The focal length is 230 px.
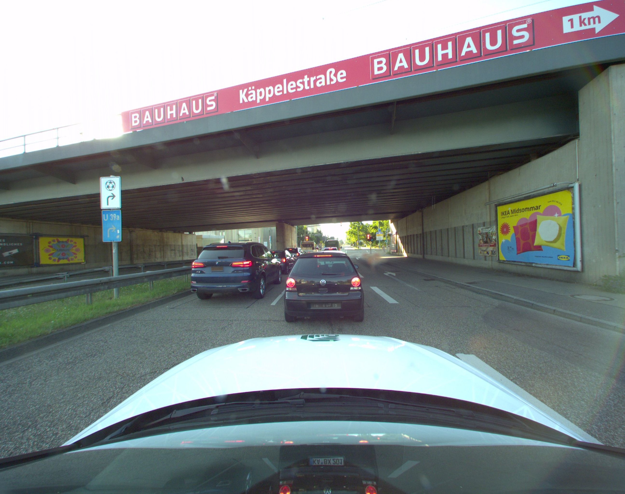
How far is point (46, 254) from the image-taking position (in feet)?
70.3

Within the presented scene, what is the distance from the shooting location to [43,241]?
21234 millimetres

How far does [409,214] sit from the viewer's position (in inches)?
1058

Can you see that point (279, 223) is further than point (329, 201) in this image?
Yes

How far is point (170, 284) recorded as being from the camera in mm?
8846

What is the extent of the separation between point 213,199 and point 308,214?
11113 millimetres

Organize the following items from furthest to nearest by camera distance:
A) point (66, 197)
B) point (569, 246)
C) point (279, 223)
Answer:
point (279, 223) → point (66, 197) → point (569, 246)

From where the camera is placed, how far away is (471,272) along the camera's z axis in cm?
1119

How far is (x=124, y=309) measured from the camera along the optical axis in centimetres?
552

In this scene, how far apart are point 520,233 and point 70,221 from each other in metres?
36.7

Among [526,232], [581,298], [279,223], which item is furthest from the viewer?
[279,223]

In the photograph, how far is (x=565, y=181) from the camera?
7.50 m

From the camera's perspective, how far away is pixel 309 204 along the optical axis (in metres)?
19.7

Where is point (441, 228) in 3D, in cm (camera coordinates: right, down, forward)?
(937, -129, 1756)

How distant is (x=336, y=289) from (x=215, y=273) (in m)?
3.71

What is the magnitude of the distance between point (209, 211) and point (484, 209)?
2055 cm

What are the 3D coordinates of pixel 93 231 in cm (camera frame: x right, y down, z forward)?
(-2450, -147, 2568)

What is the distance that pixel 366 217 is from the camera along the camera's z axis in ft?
103

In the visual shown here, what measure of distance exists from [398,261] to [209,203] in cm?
1626

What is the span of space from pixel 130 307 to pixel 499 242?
1419cm

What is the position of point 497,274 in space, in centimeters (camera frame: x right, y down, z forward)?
(771, 122, 998)

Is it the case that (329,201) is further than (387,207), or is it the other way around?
(387,207)

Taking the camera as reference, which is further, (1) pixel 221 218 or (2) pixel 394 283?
(1) pixel 221 218
